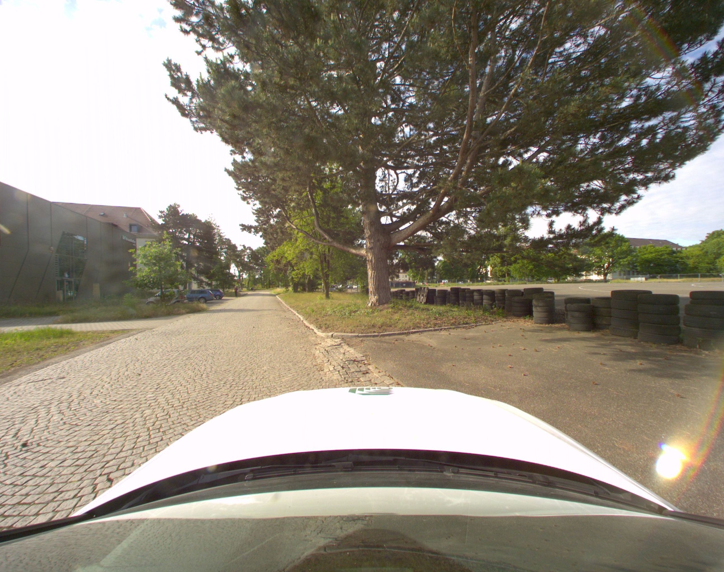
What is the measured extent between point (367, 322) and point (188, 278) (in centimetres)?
1726

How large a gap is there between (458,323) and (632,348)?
13.7 feet

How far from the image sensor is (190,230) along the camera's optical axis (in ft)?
167

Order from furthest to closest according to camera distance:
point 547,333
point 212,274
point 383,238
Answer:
point 212,274 → point 383,238 → point 547,333

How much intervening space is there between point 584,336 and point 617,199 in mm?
4946

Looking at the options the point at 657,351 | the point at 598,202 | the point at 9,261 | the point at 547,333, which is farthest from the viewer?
the point at 9,261

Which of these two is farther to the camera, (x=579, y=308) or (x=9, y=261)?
(x=9, y=261)

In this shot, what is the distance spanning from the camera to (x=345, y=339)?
23.5 ft

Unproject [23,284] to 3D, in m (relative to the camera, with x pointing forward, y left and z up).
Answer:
(23.24, 29.48, 0.01)

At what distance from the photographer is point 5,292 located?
2149 centimetres

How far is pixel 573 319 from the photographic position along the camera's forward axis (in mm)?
7790

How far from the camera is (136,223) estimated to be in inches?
2194

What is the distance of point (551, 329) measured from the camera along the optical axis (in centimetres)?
783

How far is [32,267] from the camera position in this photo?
79.1ft

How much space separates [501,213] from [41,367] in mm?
9785

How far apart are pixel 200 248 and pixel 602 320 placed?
199ft

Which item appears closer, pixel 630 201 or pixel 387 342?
pixel 387 342

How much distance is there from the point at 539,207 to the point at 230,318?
13314mm

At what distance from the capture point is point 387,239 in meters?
11.7

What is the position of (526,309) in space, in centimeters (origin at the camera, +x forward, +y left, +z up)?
(1058, -621, -97)

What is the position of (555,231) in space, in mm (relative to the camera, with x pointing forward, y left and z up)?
(11310, -7874, 2198)

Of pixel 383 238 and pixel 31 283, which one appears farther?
pixel 31 283

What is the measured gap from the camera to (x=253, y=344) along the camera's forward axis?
23.6 feet
